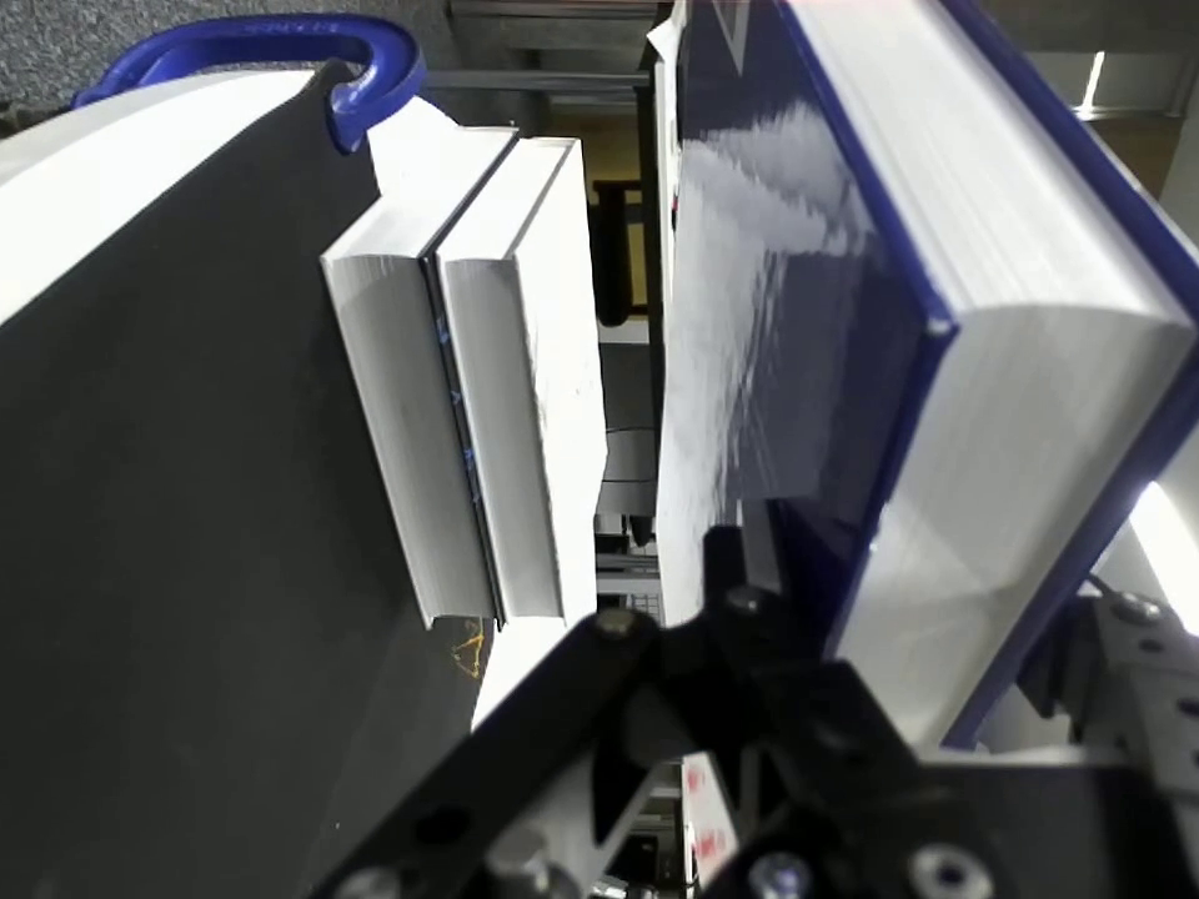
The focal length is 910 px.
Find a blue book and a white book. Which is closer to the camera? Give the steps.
Blue book: pixel (961, 335), depth ≈ 9.1 cm
White book: pixel (511, 254), depth ≈ 38.6 cm
Depths: 9.1 < 38.6
Answer: blue book
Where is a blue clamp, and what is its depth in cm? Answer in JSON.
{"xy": [245, 39], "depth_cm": 42.6}
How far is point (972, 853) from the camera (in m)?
0.07
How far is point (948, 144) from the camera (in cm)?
11.6
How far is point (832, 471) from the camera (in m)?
0.12
